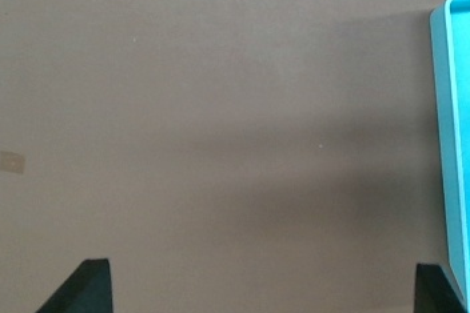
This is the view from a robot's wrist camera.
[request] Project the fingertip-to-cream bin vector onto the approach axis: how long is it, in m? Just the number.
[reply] Can't see any cream bin
